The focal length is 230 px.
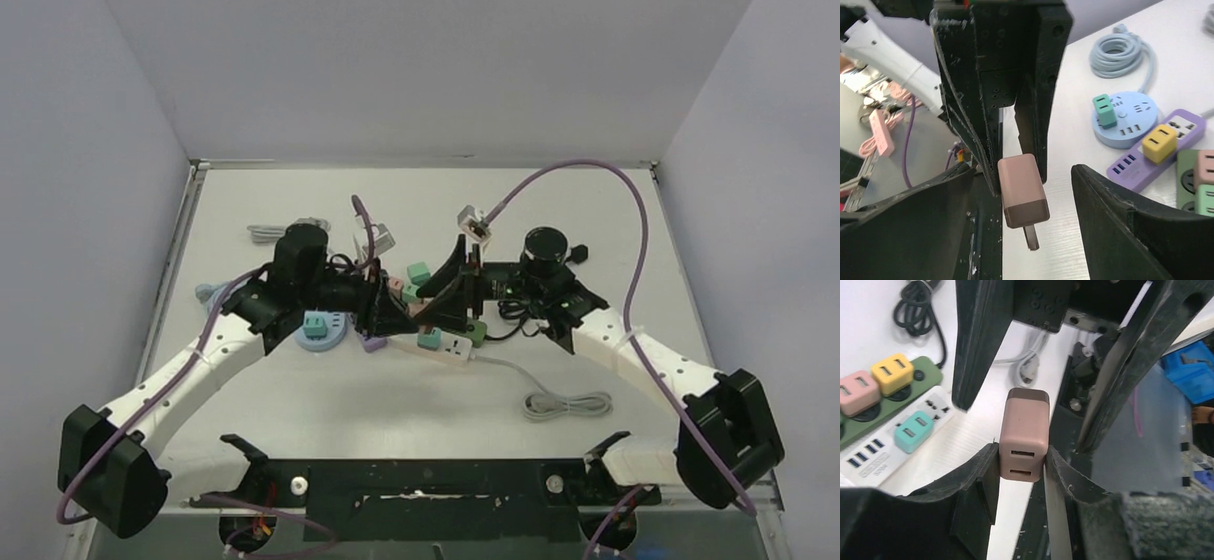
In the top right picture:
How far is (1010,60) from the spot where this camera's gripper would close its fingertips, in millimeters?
74

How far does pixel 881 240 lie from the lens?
0.058m

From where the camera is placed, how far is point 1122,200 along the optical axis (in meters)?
0.083

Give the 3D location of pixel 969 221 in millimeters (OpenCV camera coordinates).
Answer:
(-111, 169, 460)

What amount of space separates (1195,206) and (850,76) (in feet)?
5.482

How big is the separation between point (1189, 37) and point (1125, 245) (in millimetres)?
546

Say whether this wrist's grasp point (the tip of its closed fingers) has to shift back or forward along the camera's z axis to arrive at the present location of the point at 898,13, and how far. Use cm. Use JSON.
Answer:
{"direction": "forward", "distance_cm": 7.1}

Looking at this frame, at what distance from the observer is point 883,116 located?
93.8 cm

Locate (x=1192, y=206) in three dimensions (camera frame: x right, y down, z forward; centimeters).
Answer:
(20.5, 8.4, 27.8)

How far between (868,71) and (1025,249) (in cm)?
138.6

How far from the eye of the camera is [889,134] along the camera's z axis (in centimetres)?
79.9

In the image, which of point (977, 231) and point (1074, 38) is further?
point (1074, 38)

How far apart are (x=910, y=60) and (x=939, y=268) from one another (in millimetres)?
416

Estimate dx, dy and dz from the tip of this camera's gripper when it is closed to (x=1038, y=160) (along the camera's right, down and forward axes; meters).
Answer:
(0.012, -0.002, 0.018)

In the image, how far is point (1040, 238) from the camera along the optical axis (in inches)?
14.76

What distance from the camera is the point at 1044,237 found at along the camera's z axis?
1.224 feet

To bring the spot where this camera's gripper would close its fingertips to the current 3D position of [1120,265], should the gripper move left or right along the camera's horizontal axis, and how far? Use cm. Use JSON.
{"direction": "right", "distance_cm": 3.5}

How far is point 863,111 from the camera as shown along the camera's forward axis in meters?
2.464

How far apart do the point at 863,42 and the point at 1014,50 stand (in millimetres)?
357

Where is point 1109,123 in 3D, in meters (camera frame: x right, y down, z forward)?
(0.141, -0.026, 0.384)

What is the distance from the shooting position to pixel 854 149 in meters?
2.304

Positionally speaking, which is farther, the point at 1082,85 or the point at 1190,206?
the point at 1082,85

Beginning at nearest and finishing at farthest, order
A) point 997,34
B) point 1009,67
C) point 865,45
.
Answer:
point 997,34, point 1009,67, point 865,45

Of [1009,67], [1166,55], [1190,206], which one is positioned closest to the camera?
[1009,67]

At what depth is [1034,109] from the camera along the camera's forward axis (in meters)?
0.156

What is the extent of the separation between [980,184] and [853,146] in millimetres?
2438

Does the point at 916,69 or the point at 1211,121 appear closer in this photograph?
the point at 1211,121
